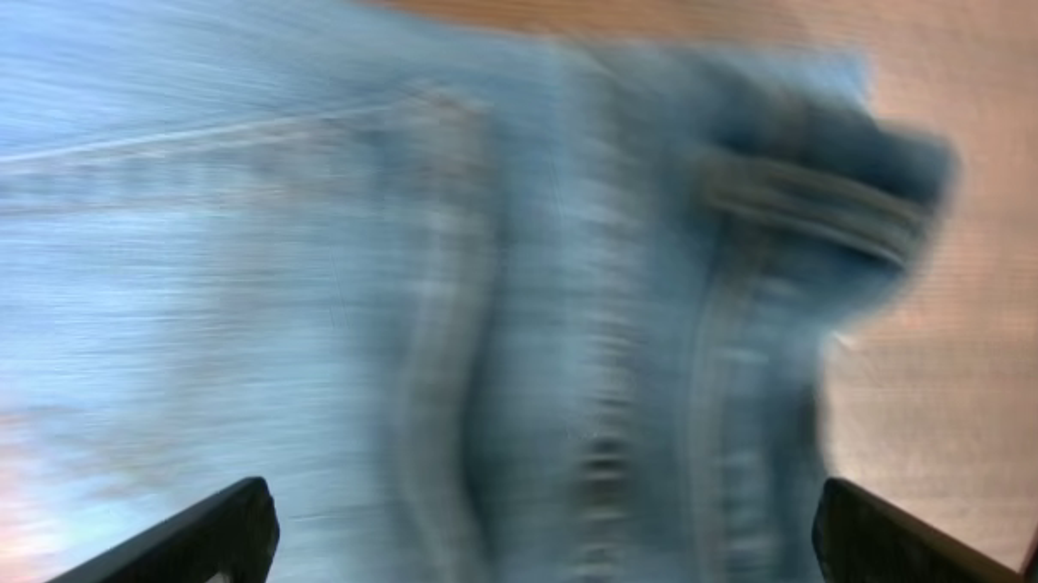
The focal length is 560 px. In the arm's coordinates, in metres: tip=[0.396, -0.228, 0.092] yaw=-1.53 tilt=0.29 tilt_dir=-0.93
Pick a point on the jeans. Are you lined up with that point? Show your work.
Jeans: at (436, 271)
Where the gripper would land: (477, 327)
Error right in the image ≈ -0.012 m
Error up in the image ≈ 0.020 m
Image right, in the arm's axes = (cos(yaw), sin(yaw)) = (cos(-1.53), sin(-1.53)) = (0.041, -0.999)
Image up, in the arm's axes = (-sin(yaw), cos(yaw)) = (0.999, 0.041)
Move = error right * image right + error up * image up = -0.012 * (0.041, -0.999) + 0.020 * (0.999, 0.041) = (0.019, 0.013) m
New position = tip + move = (0.396, -0.228) + (0.019, 0.013) = (0.415, -0.215) m
Length of the move = sqrt(0.019^2 + 0.013^2) = 0.023 m
Lined up (within 0.02 m)? 0.023 >= 0.02, so no
